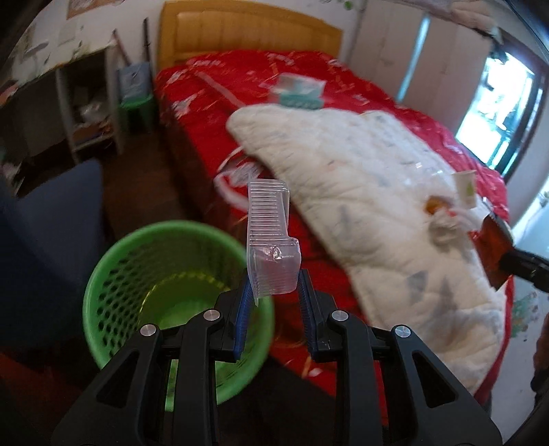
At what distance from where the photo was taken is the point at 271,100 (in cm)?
57.1

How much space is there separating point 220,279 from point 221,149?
0.287m

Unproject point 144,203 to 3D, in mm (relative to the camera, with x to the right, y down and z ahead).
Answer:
(-642, -86, 891)

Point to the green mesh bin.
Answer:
[137, 274]

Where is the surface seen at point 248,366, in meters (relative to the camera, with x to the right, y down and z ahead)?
(-0.033, 0.169, 0.204)

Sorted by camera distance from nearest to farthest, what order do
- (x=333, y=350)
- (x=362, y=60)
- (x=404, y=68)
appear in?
(x=333, y=350)
(x=404, y=68)
(x=362, y=60)

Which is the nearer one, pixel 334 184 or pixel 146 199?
pixel 334 184

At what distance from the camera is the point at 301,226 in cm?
31.3

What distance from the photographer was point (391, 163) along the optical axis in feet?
1.434

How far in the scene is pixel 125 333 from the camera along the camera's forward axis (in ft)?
0.847

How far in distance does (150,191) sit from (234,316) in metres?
1.083

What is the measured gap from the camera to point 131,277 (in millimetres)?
293

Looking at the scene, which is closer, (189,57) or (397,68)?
(189,57)

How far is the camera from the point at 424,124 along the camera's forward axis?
1064 millimetres

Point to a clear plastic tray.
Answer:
(271, 247)

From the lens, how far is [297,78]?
1.672ft

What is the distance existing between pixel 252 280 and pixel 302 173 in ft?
0.805

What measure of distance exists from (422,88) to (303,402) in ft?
7.895

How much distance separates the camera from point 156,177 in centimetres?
101.8
